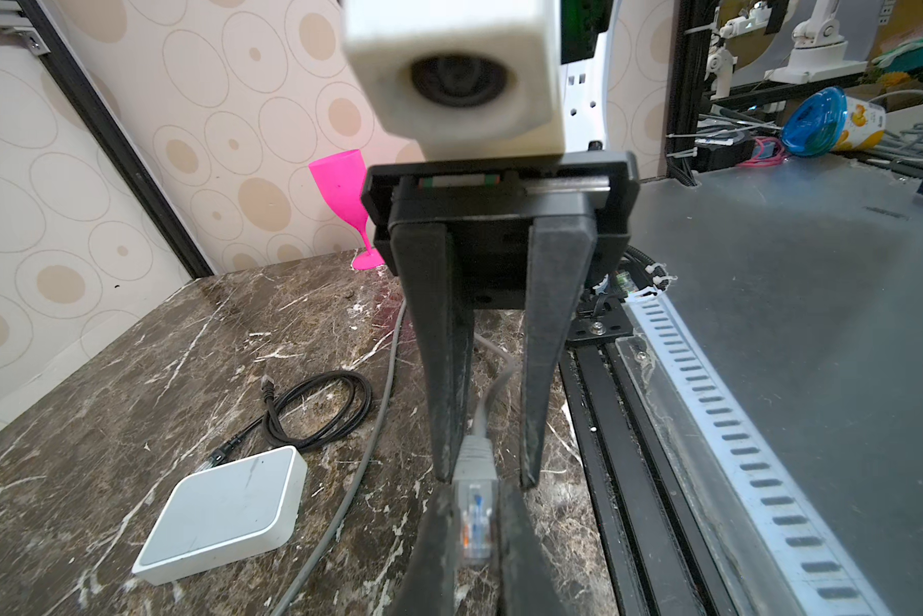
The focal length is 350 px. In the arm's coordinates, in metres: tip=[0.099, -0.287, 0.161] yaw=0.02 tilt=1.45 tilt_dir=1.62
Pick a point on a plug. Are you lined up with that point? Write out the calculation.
Plug: pixel (475, 525)
Where the gripper would land if lowered straight down: (471, 506)
Error right in the picture ≈ 0.002 m
Error up in the picture ≈ -0.007 m
Picture right, in the arm's axes = (cos(yaw), sin(yaw)) = (cos(0.02), sin(0.02)) = (1.000, 0.020)
Picture up, in the arm's axes = (-sin(yaw), cos(yaw)) = (-0.020, 1.000)
Move = error right × picture right + error up × picture up = 0.002 × (1.000, 0.020) + (-0.007) × (-0.020, 1.000) = (0.002, -0.007) m
Target = tip + move = (0.099, -0.287) + (0.002, -0.007) = (0.101, -0.294) m
Distance to move = √(0.002² + (-0.007)²) = 0.007 m
Lined up (within 0.02 m)? 0.007 < 0.02, so yes
